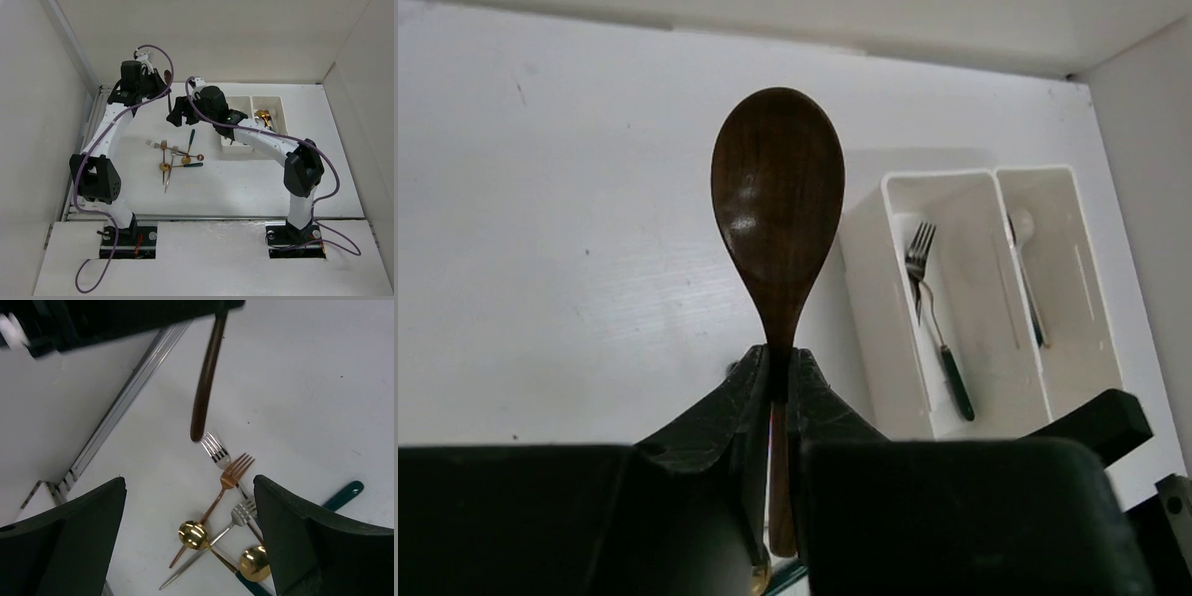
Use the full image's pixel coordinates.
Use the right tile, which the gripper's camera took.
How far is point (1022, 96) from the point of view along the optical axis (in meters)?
0.672

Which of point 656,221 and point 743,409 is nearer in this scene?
point 743,409

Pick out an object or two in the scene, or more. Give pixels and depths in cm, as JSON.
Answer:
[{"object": "dark brown wooden spoon", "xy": [780, 197], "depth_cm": 12.1}, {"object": "white spoon", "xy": [1022, 228], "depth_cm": 56.2}, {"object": "green-handled fork", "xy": [932, 309], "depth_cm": 51.9}]

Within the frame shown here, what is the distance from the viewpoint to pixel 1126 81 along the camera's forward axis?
2.372ft

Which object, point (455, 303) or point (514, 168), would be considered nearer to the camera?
point (455, 303)

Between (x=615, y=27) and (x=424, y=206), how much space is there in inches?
8.27

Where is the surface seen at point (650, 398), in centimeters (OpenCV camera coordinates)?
(-11.2, 7.7, 37.7)

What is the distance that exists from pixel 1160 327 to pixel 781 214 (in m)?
0.833

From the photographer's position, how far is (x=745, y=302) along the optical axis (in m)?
0.428

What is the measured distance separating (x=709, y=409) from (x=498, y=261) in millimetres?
319

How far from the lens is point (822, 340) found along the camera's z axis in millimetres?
458

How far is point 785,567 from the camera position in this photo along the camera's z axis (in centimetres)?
40.1

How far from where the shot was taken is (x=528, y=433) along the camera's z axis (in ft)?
1.097

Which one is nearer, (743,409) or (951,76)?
(743,409)

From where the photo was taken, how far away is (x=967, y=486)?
0.032 meters

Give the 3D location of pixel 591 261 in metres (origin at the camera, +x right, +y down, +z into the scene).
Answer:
(-0.156, -0.029, 0.373)

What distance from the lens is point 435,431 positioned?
31.1 cm

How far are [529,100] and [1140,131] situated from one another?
80.3 centimetres
